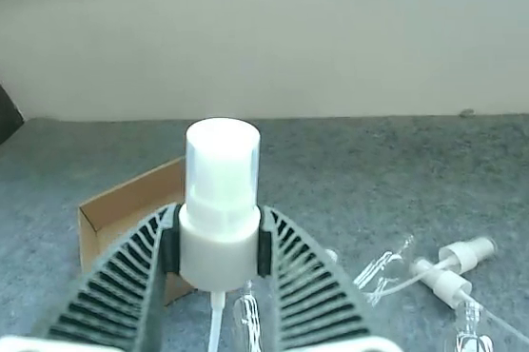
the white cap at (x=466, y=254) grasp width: 2 cm
